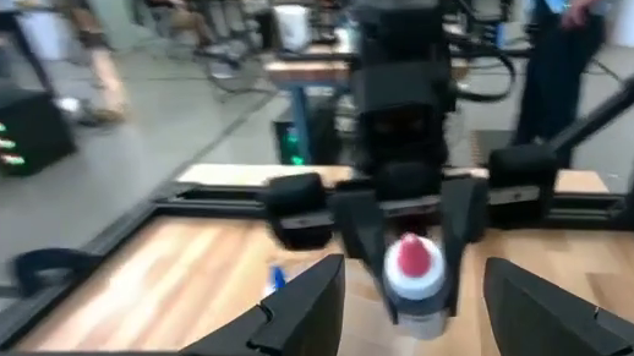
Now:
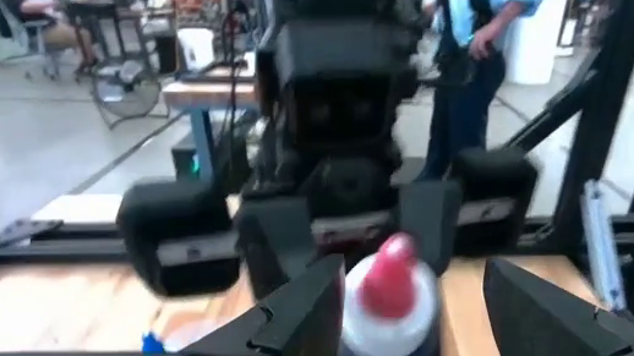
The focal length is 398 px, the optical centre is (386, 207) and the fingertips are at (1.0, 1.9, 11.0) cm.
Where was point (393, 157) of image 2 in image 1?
[441, 155]
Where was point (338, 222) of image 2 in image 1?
[400, 203]
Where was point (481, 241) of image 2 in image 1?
[519, 218]
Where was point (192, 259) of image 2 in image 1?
[302, 226]
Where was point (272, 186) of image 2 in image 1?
[354, 177]
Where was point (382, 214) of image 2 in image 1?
[433, 197]
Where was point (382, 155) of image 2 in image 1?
[432, 155]
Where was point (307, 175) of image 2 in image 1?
[378, 171]
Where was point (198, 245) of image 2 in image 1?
[306, 218]
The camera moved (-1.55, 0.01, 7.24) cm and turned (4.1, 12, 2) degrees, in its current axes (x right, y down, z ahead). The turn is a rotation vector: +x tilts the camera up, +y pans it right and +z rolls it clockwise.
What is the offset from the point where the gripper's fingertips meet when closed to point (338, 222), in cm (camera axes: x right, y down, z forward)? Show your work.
In image 1: (400, 203)
Lens distortion: too large to triangulate
Depth by eye ~ 19.2 cm
Right of the camera = (x - centre x) * depth / focal length = (338 - 386) * 19.2 / 398 = -2.3 cm
Down from the camera = (y - centre y) * depth / focal length = (222 - 207) * 19.2 / 398 = 0.7 cm
From the fingertips = (right, down, depth) - fingertips = (-2.3, 0.7, 19.2) - (1.0, 1.9, 11.0) = (-3.3, -1.2, 8.2) cm
Between the fingers? no
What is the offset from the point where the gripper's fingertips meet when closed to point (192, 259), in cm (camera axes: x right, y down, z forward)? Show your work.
In image 1: (302, 226)
Lens distortion: too large to triangulate
Depth by eye ~ 18.2 cm
Right of the camera = (x - centre x) * depth / focal length = (192 - 386) * 18.2 / 398 = -8.9 cm
Down from the camera = (y - centre y) * depth / focal length = (259 - 207) * 18.2 / 398 = 2.4 cm
From the fingertips = (right, down, depth) - fingertips = (-8.9, 2.4, 18.2) - (1.0, 1.9, 11.0) = (-9.9, 0.5, 7.2) cm
Between the fingers? no
